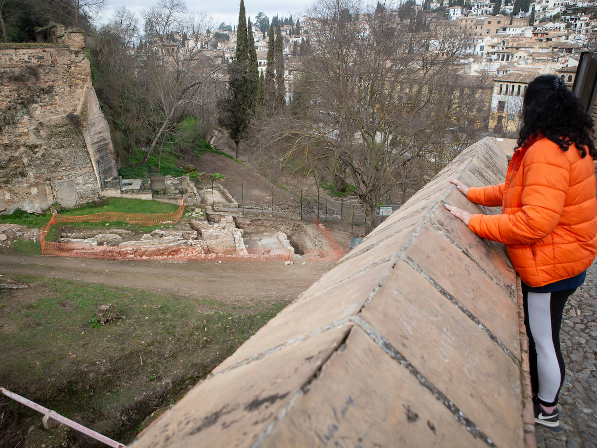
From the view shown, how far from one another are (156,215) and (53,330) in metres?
9.41

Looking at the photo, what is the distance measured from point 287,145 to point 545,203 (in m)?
16.1

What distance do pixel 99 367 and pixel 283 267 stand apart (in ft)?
25.3

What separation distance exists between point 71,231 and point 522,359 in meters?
18.0

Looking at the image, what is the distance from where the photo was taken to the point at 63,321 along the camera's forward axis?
32.1ft

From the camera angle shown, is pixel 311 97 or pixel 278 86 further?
pixel 278 86

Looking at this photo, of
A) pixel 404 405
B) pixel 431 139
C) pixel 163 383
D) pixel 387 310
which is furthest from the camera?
pixel 431 139

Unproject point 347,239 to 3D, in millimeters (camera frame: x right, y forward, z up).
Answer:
(2377, 19263, -772)

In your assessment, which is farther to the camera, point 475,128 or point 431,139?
point 475,128

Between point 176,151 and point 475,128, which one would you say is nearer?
point 475,128

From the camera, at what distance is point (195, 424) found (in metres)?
1.02

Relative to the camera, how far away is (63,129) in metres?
17.9

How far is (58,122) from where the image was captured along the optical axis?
17756 millimetres

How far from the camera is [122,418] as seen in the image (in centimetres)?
759

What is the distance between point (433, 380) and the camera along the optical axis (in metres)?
1.09

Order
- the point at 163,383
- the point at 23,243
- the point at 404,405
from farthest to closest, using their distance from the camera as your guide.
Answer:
the point at 23,243 > the point at 163,383 > the point at 404,405

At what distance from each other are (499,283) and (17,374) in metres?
9.44

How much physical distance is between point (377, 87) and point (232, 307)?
10.3m

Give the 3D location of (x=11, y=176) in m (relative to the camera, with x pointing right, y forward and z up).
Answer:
(-12.61, 16.90, 2.07)

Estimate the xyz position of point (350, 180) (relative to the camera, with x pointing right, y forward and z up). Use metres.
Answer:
(3.75, 28.68, 3.15)

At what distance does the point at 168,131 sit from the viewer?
87.7 feet

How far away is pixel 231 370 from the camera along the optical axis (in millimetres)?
1346

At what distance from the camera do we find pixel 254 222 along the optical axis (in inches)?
815
